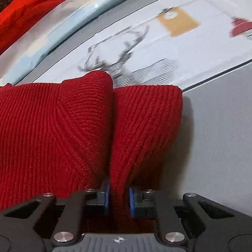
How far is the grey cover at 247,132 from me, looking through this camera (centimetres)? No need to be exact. 18
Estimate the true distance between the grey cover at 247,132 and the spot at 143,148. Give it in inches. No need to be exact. 5
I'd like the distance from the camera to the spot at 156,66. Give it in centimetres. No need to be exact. 30
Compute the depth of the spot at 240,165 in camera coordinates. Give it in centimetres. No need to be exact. 17
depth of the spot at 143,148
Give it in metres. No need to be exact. 0.15
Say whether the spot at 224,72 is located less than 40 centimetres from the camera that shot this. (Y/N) Y
